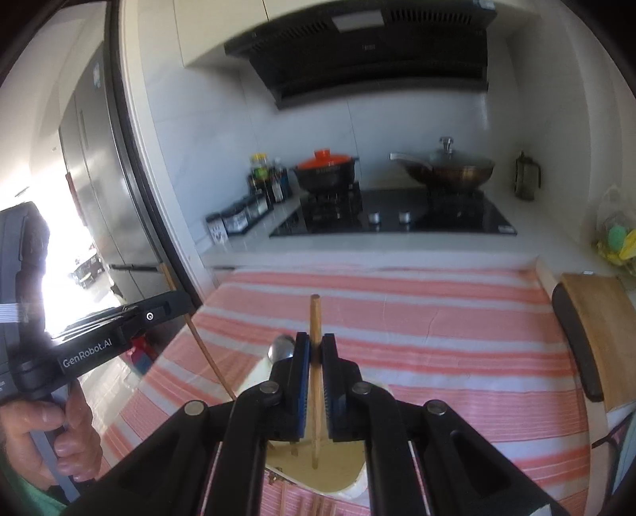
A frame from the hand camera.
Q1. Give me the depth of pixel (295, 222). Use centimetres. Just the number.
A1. 82.2

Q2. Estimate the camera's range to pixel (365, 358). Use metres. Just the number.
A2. 0.387

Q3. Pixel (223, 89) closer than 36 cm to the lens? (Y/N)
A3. N

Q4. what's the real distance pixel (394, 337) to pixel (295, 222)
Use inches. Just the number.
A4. 21.5

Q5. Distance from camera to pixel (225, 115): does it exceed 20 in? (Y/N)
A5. Y

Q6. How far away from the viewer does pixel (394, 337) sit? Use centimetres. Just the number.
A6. 40.8

